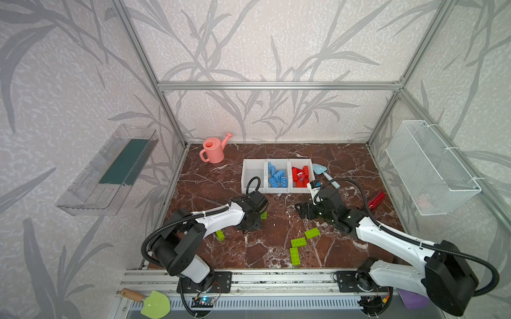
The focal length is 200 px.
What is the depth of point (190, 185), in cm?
104.1
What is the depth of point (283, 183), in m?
0.999
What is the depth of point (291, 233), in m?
0.874
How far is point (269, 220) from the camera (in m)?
0.916
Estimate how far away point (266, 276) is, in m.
0.784
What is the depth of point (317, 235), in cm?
86.6
